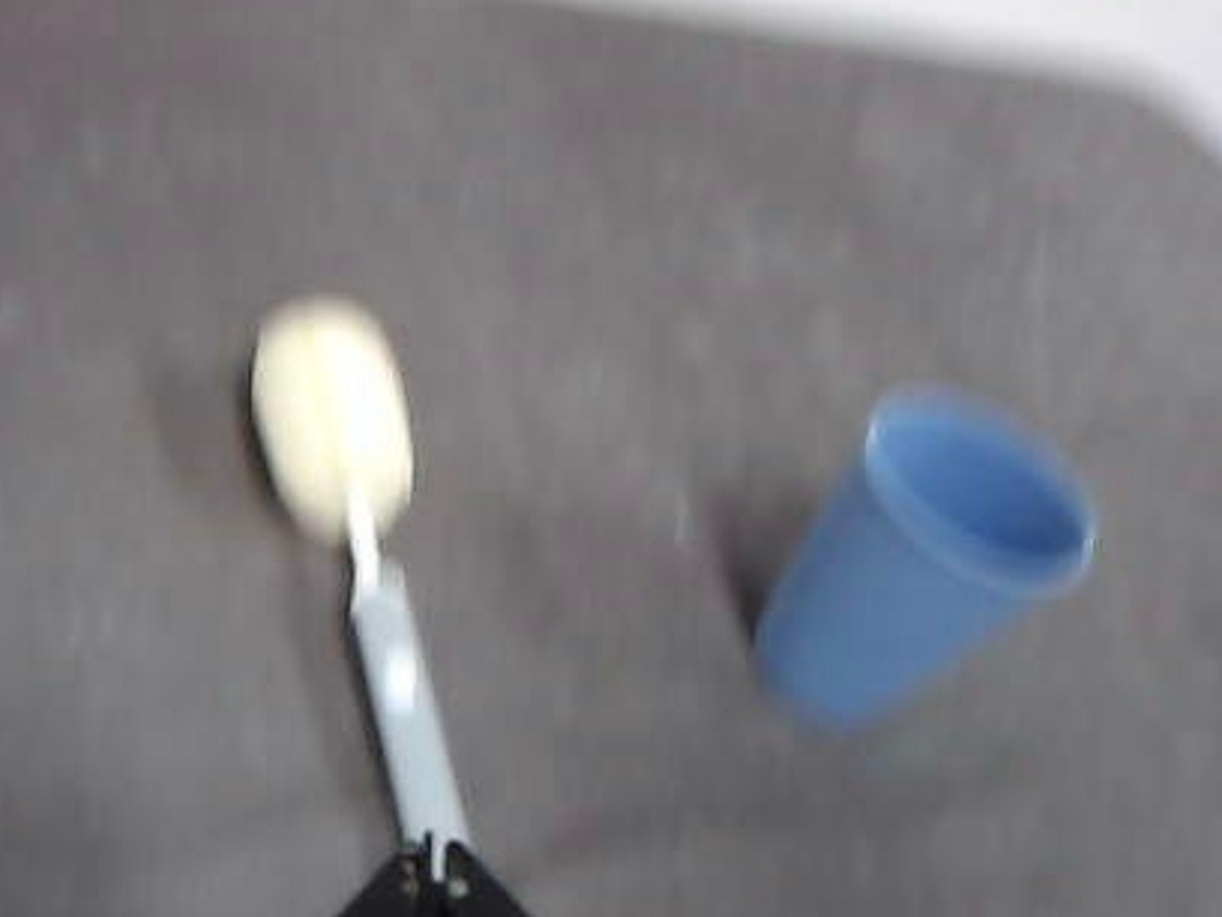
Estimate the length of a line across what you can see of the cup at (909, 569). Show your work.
Real size ≈ 6.9 cm
Edges: (819, 519), (1005, 623)
Size in the image = √((1005 - 819)² + (623 - 519)²) = 213 px
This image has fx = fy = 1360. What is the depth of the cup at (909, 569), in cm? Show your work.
Depth = focal length · real size / size in the image = 1360 · 6.9 / 213 = 44.1 cm
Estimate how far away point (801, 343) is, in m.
0.672
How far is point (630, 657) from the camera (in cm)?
50.2
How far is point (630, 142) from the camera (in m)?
0.740
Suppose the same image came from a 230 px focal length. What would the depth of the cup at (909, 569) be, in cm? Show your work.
Depth = focal length · real size / size in the image = 230 · 6.9 / 213 = 7.5 cm
